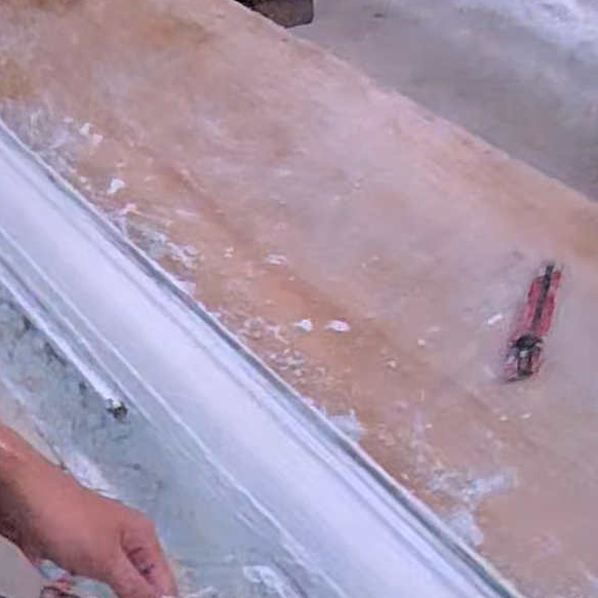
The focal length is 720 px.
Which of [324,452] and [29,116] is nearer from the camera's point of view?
[324,452]

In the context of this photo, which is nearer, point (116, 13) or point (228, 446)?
point (228, 446)

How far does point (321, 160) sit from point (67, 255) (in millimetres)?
329

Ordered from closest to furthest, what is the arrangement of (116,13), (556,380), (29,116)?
1. (556,380)
2. (29,116)
3. (116,13)

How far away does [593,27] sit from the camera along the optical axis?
7.321 feet

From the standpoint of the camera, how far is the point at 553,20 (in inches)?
88.23

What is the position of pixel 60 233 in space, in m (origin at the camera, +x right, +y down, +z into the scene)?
(-0.260, -0.071, 0.774)

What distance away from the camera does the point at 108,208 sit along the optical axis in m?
0.846

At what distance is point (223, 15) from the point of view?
1.034 metres

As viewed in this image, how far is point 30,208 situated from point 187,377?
1.037 ft

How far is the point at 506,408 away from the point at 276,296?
0.828ft

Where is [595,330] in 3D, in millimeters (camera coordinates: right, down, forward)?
(275, 30, 687)

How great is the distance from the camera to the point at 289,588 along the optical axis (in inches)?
21.00

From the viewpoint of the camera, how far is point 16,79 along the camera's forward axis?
1.033 m

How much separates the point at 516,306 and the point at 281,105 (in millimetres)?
413

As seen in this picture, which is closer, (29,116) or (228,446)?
(228,446)

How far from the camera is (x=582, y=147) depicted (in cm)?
194.1

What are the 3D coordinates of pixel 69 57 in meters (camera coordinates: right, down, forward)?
(-0.327, -0.343, 1.020)

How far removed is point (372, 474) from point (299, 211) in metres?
0.367

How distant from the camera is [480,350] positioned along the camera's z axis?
2.278 ft

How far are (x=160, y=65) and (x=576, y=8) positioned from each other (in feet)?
5.602

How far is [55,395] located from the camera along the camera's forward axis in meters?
0.706

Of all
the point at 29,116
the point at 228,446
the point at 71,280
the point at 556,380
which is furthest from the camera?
the point at 29,116
